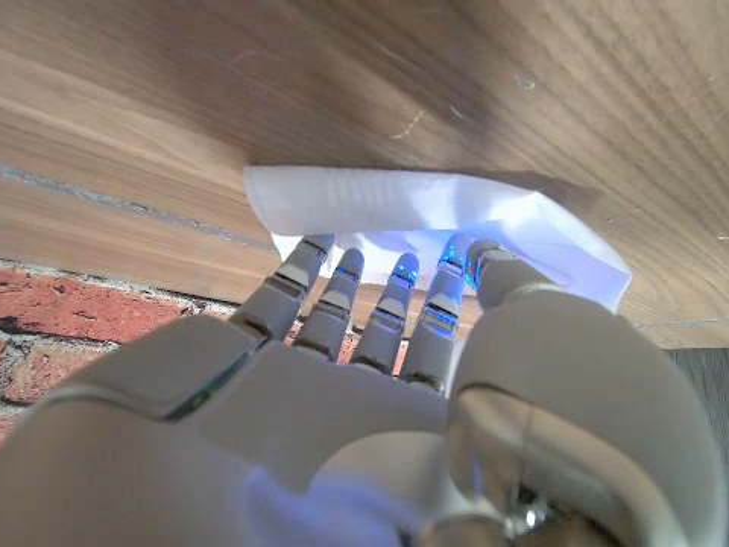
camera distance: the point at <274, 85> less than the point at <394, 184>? yes
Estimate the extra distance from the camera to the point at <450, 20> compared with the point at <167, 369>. Estimated 2.8cm.
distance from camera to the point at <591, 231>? The camera is 15.9cm from the point at <591, 231>.
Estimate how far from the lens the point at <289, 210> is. Roughly 16.1cm from the viewpoint.
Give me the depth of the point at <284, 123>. That's 14.2cm.
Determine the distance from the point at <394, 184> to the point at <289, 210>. 5.0cm or so.
